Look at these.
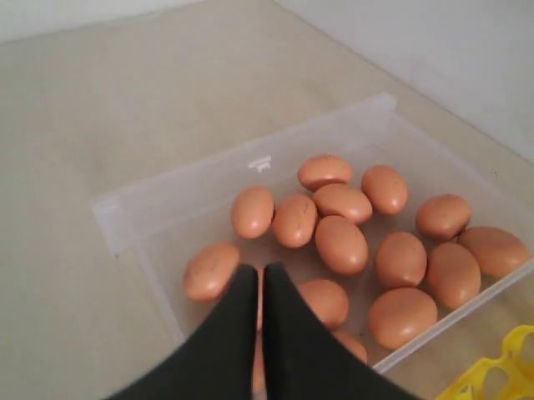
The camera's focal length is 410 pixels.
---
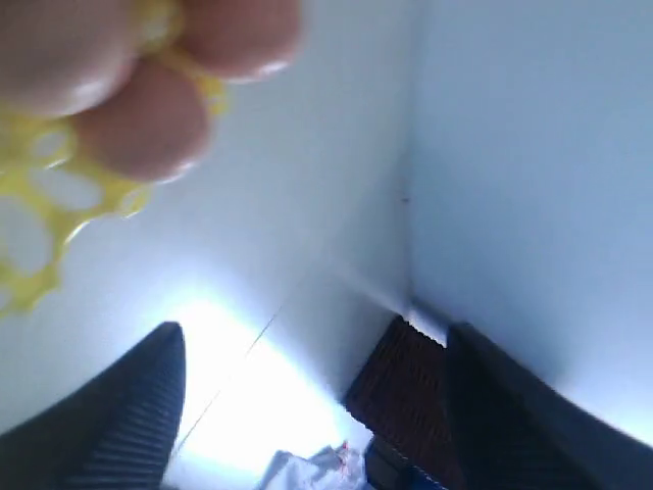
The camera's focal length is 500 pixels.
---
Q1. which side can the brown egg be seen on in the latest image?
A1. left

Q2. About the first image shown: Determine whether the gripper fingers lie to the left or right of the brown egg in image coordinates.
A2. left

